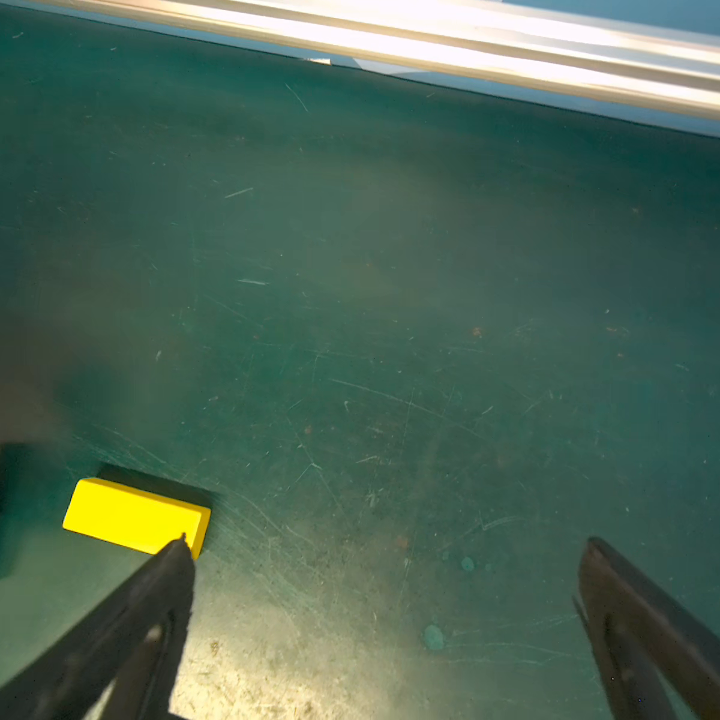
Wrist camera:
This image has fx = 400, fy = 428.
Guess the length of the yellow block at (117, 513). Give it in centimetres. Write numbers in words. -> nine centimetres
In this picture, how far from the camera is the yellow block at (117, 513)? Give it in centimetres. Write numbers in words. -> twenty-seven centimetres
